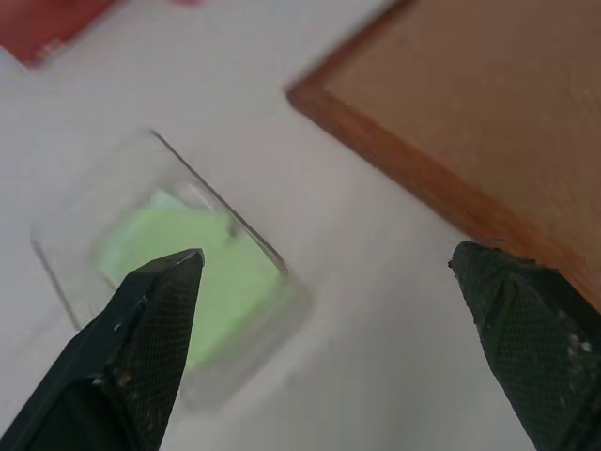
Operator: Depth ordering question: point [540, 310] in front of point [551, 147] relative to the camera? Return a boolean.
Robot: True
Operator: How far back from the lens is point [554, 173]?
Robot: Maybe 20.1 cm.
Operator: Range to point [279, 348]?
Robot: Somewhere near 21.6 cm.
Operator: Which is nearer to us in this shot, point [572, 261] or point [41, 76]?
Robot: It looks like point [572, 261] is nearer.
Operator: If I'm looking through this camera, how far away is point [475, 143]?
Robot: Point [475, 143] sits about 21.7 cm away.
